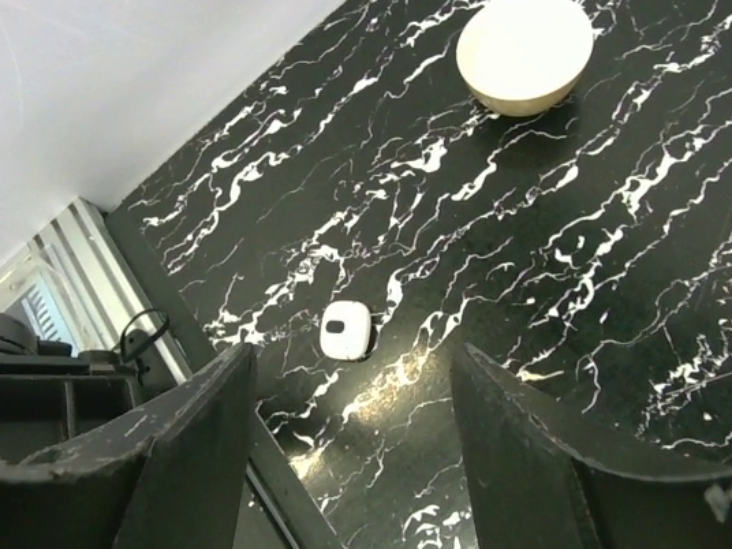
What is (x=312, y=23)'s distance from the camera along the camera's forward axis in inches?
25.18

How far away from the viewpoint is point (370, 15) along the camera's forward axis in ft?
2.020

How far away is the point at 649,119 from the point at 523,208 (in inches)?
5.39

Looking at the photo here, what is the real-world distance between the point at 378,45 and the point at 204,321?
1.175 feet

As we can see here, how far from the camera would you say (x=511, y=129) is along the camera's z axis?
52.1cm

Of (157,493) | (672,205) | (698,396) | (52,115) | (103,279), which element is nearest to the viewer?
(157,493)

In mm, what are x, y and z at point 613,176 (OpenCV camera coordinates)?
(221, -87, 479)

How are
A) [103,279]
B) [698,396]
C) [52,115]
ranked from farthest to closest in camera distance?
[103,279] > [52,115] > [698,396]

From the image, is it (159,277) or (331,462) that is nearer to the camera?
(331,462)

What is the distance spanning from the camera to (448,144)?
53.6 cm

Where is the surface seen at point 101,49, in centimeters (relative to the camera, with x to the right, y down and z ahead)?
(-27.4, -23.3, 54.8)

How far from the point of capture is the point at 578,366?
438 mm

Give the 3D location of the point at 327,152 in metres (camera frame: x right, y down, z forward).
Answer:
(-0.042, -0.131, 0.574)

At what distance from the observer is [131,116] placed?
2.044 feet

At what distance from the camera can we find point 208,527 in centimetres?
10.1

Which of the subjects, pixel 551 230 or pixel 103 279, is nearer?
pixel 551 230

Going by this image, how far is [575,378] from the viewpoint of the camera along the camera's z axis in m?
0.436

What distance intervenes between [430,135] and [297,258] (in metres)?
0.184

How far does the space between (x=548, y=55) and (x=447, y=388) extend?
317 mm

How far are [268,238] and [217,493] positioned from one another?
1.535 ft

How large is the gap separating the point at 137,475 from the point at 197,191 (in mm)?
576

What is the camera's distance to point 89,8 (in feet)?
1.686

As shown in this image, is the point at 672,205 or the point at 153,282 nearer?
the point at 672,205
